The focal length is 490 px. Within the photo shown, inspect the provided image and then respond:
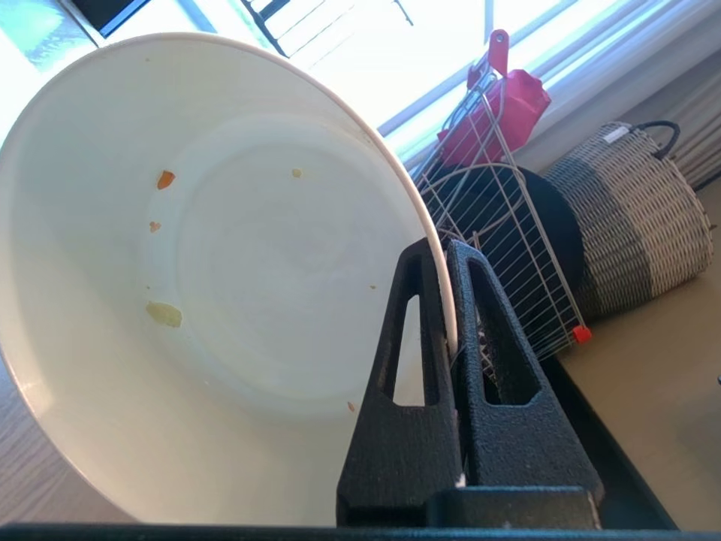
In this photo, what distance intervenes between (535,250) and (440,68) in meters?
0.843

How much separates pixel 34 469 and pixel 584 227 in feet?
3.364

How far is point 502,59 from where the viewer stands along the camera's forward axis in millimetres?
890

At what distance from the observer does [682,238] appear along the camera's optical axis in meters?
0.961

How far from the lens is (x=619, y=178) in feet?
3.278

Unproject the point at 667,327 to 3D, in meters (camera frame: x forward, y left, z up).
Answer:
(1.010, -0.679, -0.128)

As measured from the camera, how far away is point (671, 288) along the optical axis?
3.492 feet

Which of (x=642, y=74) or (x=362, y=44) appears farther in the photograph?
(x=362, y=44)

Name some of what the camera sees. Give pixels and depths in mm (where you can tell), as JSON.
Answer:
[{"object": "dish", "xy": [206, 285]}, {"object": "wire rack", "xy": [514, 248]}, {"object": "woven basket", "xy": [635, 218], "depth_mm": 973}]

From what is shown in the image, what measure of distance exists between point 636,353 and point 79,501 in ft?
3.479

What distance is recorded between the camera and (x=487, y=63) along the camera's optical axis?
0.896 m

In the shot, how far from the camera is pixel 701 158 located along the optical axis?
113.9 centimetres

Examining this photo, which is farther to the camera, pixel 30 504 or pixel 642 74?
pixel 642 74

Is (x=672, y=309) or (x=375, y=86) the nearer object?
(x=672, y=309)

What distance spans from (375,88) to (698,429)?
1.323m

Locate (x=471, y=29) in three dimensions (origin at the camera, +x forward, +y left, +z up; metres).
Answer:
(1.508, -0.352, 0.764)

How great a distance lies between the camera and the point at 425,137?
147.1 centimetres

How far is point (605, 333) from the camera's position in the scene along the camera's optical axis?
3.638ft
